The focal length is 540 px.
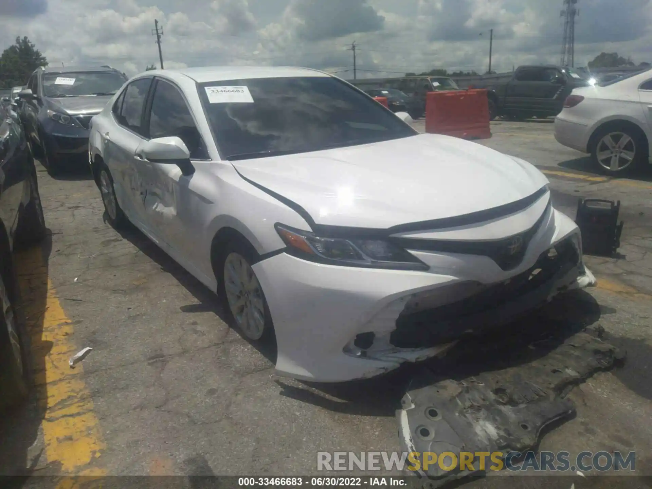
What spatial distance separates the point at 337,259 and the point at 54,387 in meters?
1.76

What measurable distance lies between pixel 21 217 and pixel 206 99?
2.23 m

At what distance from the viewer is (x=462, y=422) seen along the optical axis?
232 centimetres

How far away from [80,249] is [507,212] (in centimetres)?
406

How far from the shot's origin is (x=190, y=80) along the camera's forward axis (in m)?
3.78

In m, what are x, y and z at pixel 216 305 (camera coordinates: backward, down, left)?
(-3.82, 0.43, 0.77)

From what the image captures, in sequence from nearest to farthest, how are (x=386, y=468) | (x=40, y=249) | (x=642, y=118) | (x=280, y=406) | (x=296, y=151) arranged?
(x=386, y=468), (x=280, y=406), (x=296, y=151), (x=40, y=249), (x=642, y=118)

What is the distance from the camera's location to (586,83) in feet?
49.7

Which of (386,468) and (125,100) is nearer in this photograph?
(386,468)

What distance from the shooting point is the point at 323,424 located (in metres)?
2.56

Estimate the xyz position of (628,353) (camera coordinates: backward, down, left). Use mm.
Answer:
(-2982, 597, -1659)

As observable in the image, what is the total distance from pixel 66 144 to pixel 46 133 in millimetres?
346

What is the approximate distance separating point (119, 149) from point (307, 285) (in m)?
2.91

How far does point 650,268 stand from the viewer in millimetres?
4145

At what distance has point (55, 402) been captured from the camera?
282cm

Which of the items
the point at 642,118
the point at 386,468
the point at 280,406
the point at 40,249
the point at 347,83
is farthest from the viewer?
the point at 642,118

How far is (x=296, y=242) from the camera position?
2.51 m

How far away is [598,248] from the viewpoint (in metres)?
4.37

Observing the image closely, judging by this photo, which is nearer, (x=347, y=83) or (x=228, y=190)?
(x=228, y=190)

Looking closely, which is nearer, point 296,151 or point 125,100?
point 296,151

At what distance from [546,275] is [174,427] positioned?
2.07 m

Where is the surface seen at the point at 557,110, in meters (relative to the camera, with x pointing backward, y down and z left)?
(-15.38, -3.78, -6.54)

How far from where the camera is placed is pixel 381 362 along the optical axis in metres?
2.45
